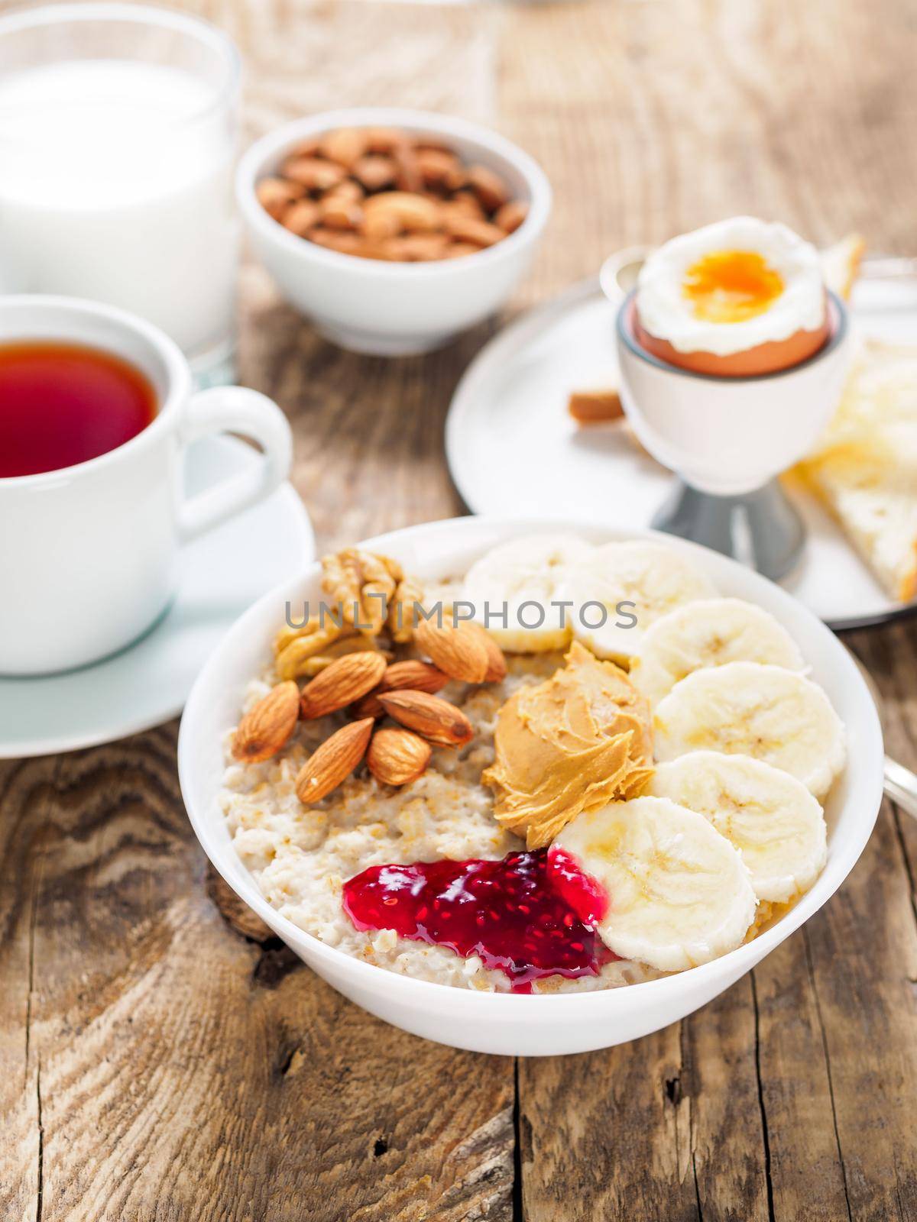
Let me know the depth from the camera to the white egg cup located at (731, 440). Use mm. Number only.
448
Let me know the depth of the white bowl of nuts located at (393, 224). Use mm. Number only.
539
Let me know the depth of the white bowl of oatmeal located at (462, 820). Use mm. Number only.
388
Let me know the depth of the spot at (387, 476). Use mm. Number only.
516
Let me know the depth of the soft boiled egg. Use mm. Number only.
441
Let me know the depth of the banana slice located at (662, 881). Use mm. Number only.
367
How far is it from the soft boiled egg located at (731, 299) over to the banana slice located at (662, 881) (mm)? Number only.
149
